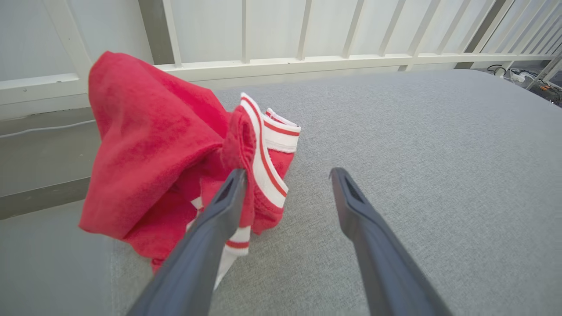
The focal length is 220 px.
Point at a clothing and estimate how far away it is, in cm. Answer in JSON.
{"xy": [149, 145], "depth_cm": 14.3}
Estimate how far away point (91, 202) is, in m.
0.144
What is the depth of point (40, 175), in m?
0.476
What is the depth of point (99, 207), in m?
0.140
